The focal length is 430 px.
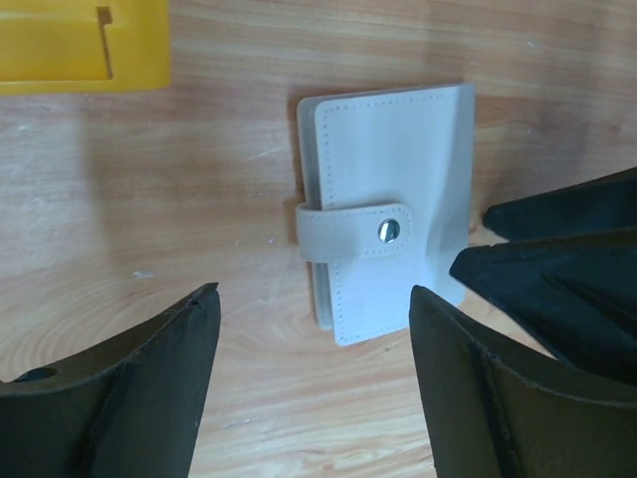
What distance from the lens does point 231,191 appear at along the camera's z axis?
0.554ft

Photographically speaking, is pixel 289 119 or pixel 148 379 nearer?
pixel 148 379

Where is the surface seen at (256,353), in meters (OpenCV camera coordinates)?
(-0.028, 0.052, 0.196)

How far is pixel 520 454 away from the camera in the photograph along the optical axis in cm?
6.8

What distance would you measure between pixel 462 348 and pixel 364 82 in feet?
0.393

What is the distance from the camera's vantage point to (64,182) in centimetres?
14.6

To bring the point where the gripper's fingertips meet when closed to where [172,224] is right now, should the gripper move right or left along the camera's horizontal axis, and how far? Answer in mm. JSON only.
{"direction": "left", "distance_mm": 54}

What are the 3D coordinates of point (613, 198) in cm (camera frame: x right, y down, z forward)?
(12.8, -1.8, 18.6)

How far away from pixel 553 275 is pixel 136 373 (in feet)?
0.464

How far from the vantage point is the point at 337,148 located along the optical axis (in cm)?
16.1

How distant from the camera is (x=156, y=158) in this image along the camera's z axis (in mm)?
155

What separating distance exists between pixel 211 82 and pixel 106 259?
76 millimetres

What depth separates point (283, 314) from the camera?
0.195m

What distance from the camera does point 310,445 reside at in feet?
0.739

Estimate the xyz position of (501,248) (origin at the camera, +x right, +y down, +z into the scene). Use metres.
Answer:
(0.070, 0.004, 0.165)

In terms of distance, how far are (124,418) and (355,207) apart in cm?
11.5

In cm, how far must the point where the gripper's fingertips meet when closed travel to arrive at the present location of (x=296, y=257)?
4.2

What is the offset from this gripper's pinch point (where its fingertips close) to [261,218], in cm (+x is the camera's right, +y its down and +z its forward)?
(-2.2, -2.7, 2.8)

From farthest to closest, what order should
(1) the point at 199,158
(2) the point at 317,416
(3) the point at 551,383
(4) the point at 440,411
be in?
1. (2) the point at 317,416
2. (1) the point at 199,158
3. (4) the point at 440,411
4. (3) the point at 551,383

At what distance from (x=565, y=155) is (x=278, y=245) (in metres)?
0.164

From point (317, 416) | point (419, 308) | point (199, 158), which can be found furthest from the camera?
point (317, 416)

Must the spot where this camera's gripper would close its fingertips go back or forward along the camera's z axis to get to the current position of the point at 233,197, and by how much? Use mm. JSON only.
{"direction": "forward", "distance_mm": 21}

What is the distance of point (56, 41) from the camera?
0.334ft

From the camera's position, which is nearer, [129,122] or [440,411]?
[440,411]

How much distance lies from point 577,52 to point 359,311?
167 mm

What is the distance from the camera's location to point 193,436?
0.384 feet
